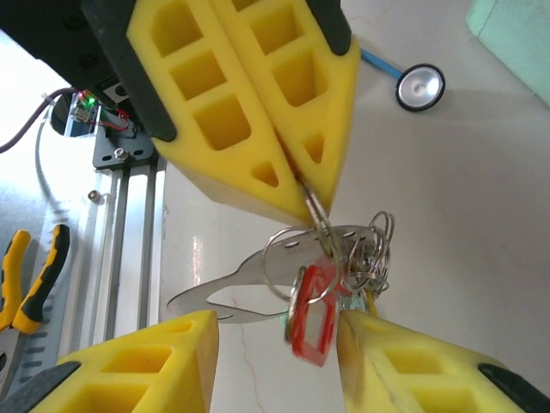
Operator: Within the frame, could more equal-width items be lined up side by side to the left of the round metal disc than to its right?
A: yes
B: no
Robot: A
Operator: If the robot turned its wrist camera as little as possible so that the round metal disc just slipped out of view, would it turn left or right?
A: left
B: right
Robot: A
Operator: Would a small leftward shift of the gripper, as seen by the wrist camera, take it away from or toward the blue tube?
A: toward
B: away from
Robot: B
